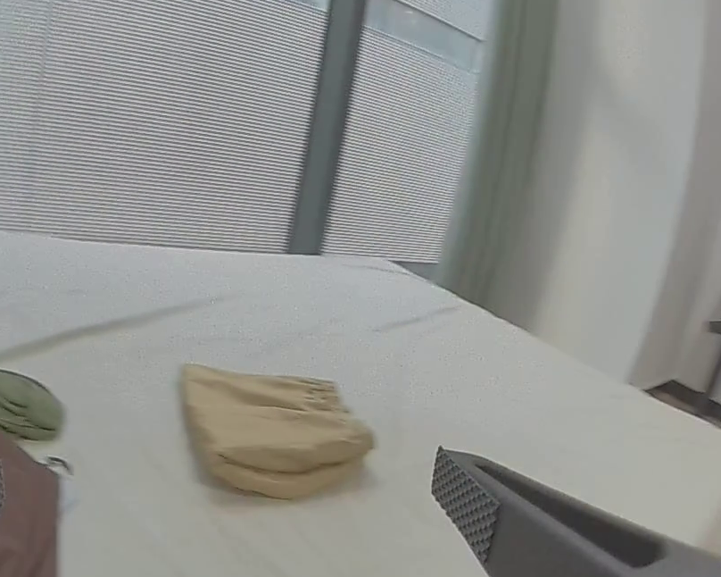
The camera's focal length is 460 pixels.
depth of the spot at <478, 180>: 213 centimetres
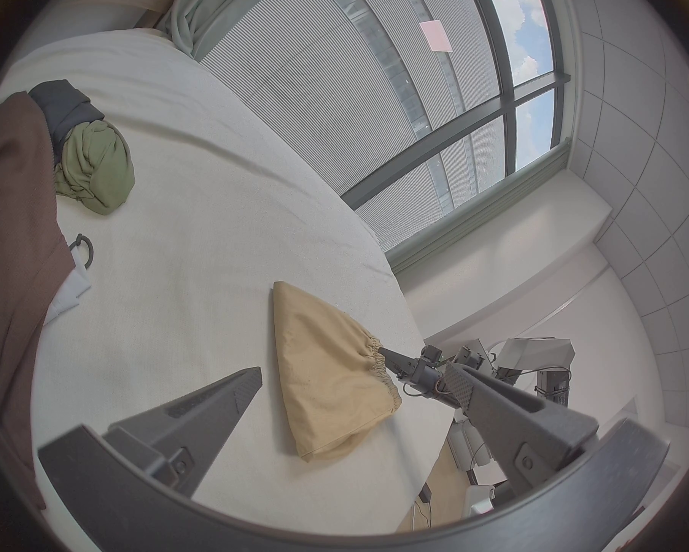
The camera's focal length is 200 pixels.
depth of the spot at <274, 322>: 27 centimetres
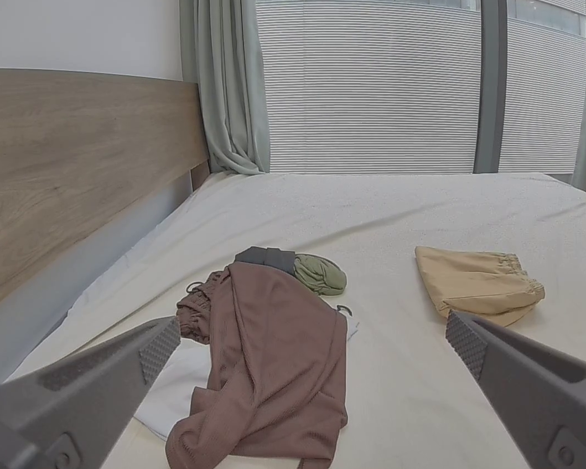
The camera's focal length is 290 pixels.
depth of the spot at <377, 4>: 117 centimetres
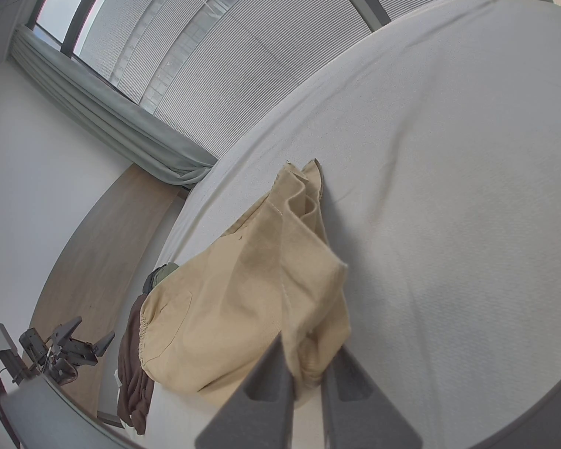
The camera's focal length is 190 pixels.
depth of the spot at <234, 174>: 56 centimetres
